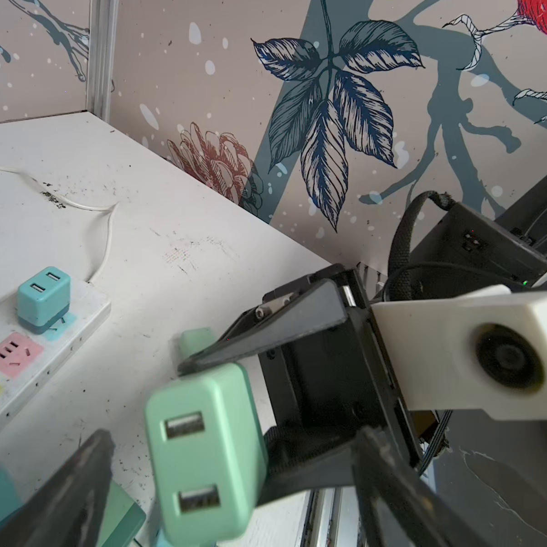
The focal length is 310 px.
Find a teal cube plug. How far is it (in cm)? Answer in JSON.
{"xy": [43, 295], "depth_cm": 27.1}
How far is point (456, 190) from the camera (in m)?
0.537
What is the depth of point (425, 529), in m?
0.061
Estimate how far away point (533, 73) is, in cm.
43.3
